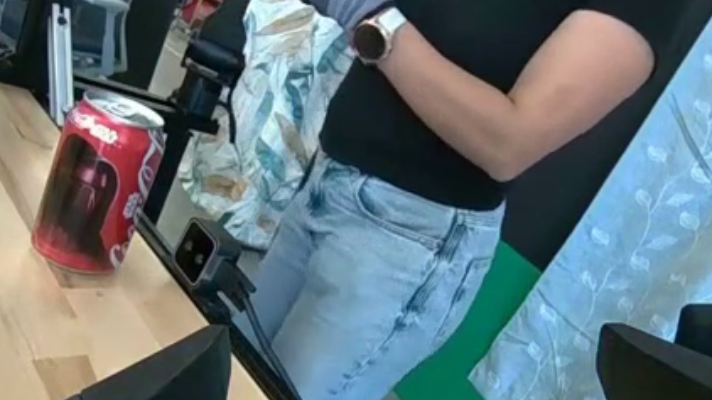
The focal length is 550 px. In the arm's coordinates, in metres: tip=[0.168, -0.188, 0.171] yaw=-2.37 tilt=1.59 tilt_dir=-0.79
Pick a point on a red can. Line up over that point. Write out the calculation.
Red can: at (93, 184)
Spot straight below the gripper: below the image
Offset right in the image ≈ -0.171 m
Offset up in the image ≈ 0.273 m
Image right, in the arm's axes = (cos(yaw), sin(yaw)) = (cos(-2.37), sin(-2.37)) = (-0.717, -0.697)
Image up, in the arm's axes = (-sin(yaw), cos(yaw)) = (0.697, -0.717)
Move = offset right × image right + offset up × image up = -0.171 × (-0.717, -0.697) + 0.273 × (0.697, -0.717) = (0.313, -0.077) m
New position = tip + move = (0.168, -0.188) + (0.313, -0.077) = (0.481, -0.265) m
Distance to move = √(0.313² + (-0.077)²) = 0.322 m
Lined up before moving (within 0.02 m)? 0.322 ≥ 0.02, so no
